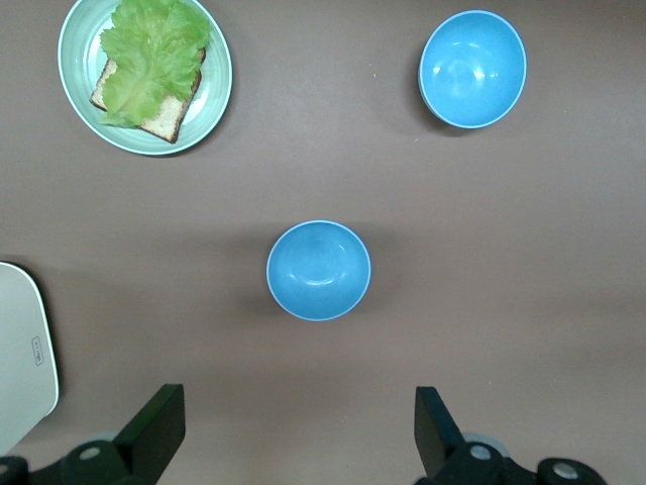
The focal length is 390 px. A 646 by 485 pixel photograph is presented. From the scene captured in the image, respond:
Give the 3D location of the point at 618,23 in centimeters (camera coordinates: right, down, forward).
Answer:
(38.8, -29.6, 51.7)

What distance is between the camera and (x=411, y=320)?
586mm

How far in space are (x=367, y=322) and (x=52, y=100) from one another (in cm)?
50.8

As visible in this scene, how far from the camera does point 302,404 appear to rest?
602mm

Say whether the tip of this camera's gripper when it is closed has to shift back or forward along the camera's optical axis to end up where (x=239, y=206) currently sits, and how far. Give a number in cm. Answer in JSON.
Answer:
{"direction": "forward", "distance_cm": 36.5}

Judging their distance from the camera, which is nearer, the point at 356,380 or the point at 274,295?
the point at 274,295

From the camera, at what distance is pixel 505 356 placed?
2.010 ft

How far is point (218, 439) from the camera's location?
60.4 centimetres

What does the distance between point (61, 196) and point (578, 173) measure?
2.339 ft

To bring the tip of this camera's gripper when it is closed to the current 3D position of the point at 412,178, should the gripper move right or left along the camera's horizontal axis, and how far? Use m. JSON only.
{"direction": "right", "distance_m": 0.129}

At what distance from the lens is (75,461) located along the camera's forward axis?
3.95 inches

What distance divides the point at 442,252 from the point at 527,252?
5.13 inches

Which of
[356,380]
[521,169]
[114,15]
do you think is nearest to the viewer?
[114,15]

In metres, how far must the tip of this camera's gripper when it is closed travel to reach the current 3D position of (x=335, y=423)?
0.501

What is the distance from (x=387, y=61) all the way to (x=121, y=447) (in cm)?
51.2

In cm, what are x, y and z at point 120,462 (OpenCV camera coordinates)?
(-5.3, 5.6, 10.0)

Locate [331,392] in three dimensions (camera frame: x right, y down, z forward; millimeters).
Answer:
(8, 224, 602)

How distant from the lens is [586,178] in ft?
1.838

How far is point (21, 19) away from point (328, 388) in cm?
62.3

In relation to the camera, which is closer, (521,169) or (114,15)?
(114,15)

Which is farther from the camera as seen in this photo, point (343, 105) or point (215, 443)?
point (215, 443)

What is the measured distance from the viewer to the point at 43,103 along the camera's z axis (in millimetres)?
483

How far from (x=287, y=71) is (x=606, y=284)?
22.39 inches

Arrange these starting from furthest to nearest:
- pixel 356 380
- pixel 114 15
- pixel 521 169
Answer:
pixel 356 380
pixel 521 169
pixel 114 15

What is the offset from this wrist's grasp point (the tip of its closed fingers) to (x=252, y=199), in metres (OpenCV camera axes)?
(-0.089, -0.126, 0.364)

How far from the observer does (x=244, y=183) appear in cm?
52.3

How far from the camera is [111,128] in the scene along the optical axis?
18.94 inches
